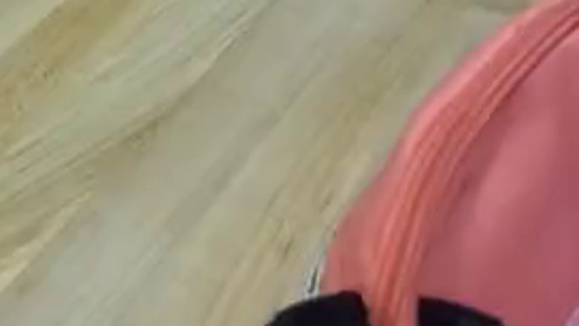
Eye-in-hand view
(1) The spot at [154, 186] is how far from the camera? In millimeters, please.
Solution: 324 millimeters.
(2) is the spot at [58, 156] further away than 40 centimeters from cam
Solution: No.
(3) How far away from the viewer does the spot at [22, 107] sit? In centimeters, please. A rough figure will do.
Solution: 35 centimeters.
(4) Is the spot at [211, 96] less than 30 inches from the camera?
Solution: Yes.
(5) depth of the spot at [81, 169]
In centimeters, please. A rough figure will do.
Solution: 33 centimeters.
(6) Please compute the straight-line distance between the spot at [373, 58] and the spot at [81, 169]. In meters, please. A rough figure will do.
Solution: 0.16 meters.
